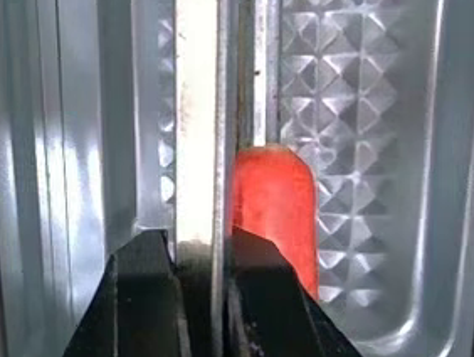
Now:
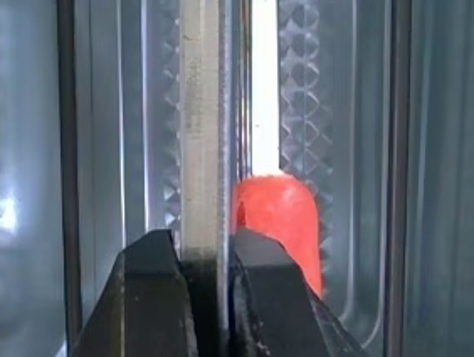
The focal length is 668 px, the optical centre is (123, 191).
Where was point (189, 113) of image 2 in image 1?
moved
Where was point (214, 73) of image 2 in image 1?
moved
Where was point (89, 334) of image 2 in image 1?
on the gripper
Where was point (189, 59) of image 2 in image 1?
moved
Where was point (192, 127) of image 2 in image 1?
moved
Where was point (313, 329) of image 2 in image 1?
on the gripper
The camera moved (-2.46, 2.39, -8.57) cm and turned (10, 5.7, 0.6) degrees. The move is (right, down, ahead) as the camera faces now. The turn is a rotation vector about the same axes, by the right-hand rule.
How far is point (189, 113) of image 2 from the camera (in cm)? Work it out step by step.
In image 1: it moved, so can't triangulate
Depth ≈ 7.6 cm
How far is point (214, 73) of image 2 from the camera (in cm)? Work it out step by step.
In image 1: it moved, so can't triangulate
Depth ≈ 7.3 cm
